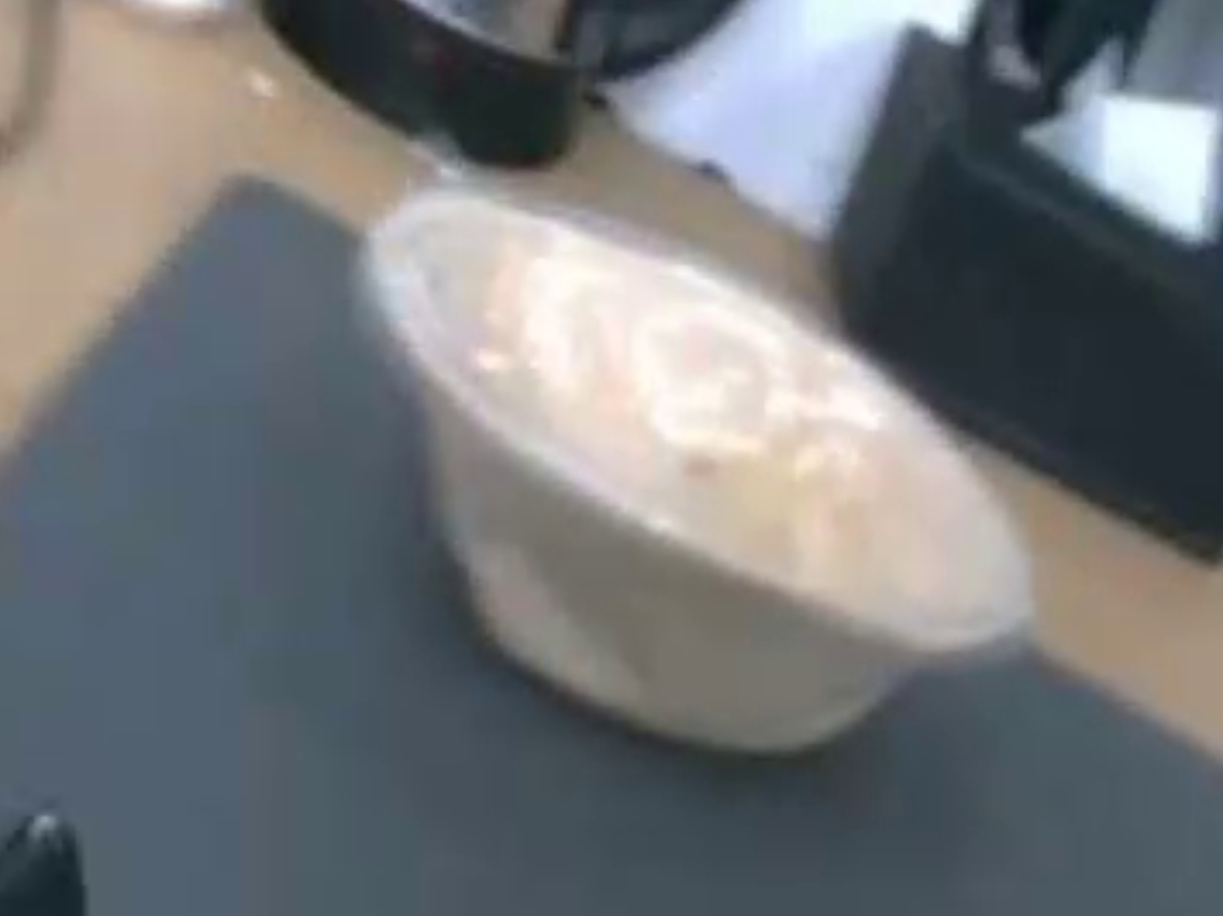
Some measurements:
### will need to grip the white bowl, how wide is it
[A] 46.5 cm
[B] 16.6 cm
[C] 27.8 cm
[B] 16.6 cm

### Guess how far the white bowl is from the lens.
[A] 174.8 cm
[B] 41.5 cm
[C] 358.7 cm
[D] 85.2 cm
[B] 41.5 cm

